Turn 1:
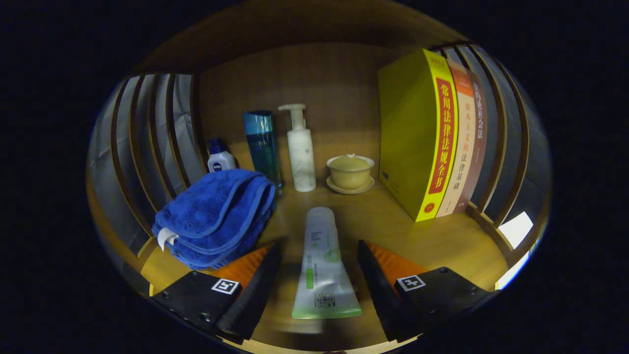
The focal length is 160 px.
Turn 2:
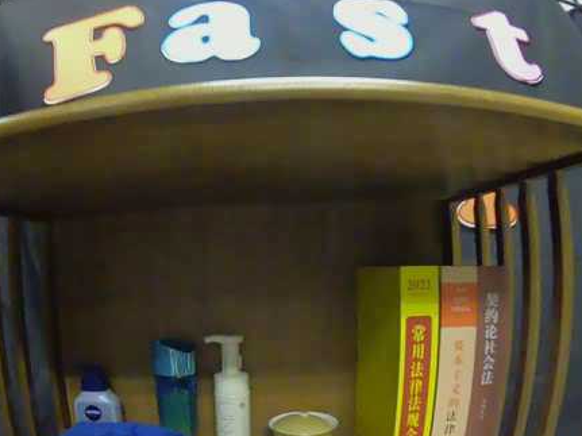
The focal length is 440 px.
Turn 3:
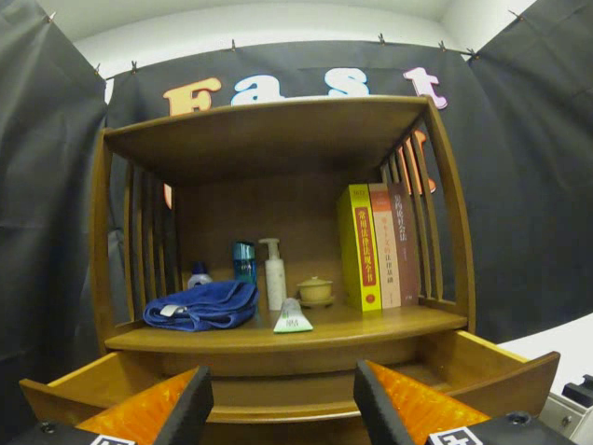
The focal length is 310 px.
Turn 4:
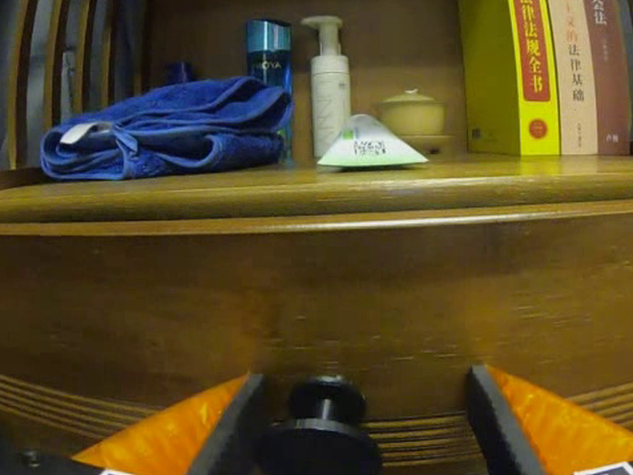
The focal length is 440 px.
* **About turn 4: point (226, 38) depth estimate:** 49 centimetres
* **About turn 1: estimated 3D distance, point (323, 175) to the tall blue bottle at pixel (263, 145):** 15 centimetres
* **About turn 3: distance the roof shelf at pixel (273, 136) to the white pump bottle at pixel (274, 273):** 34 centimetres
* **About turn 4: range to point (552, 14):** 29 centimetres
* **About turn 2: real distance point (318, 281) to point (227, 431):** 25 centimetres
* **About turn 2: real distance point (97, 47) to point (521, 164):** 94 centimetres
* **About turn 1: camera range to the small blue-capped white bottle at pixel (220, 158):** 28 centimetres
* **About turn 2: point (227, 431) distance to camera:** 48 centimetres
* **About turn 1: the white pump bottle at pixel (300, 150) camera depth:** 28 centimetres
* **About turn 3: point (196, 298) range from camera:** 48 centimetres
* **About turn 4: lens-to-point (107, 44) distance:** 41 centimetres
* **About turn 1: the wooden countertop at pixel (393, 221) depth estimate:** 22 centimetres
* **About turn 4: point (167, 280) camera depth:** 14 centimetres
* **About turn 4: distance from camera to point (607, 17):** 28 centimetres
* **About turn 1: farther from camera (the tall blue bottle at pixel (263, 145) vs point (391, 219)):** The tall blue bottle at pixel (263, 145)
